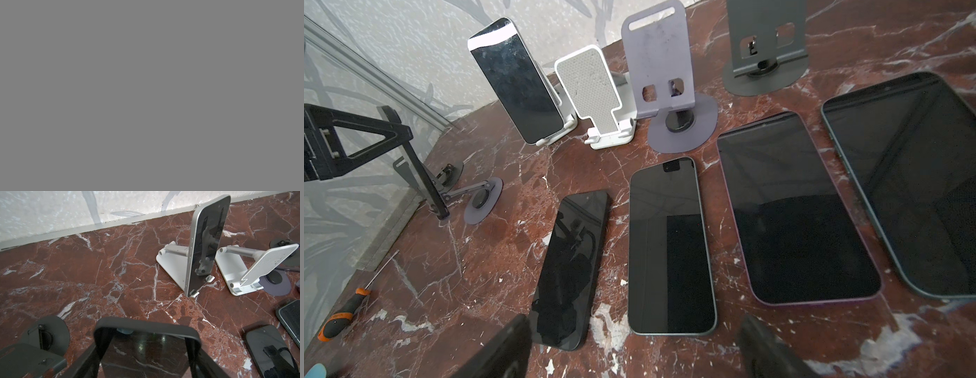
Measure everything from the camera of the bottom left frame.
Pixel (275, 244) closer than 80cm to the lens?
yes

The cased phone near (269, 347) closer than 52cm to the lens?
yes

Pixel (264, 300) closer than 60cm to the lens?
yes

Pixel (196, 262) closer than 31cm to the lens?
yes

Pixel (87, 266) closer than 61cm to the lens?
yes

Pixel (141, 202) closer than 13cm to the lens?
no

